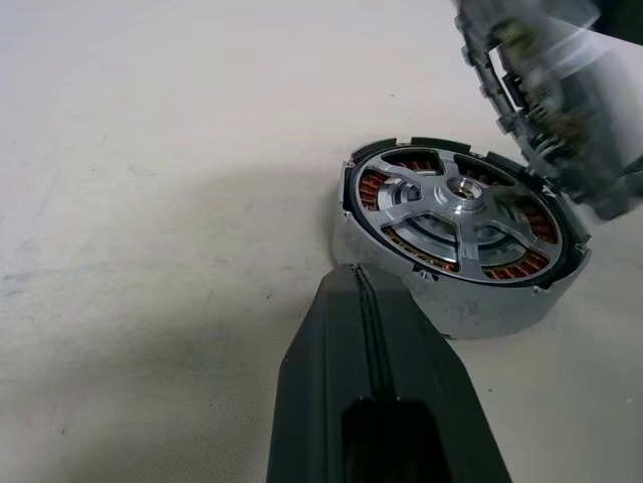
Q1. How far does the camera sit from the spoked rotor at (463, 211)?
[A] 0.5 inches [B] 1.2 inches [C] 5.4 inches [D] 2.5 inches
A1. C

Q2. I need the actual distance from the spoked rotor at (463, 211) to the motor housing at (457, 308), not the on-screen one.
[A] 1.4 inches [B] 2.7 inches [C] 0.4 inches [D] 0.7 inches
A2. A

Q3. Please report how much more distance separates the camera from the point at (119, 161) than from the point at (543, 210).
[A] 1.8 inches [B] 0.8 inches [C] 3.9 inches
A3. A

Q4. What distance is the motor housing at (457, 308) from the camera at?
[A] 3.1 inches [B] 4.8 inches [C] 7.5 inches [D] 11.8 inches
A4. B

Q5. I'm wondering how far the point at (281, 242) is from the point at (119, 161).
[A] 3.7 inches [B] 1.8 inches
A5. A

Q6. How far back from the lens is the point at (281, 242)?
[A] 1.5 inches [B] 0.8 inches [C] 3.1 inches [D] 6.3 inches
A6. D

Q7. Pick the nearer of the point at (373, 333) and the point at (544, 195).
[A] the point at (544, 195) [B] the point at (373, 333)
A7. B

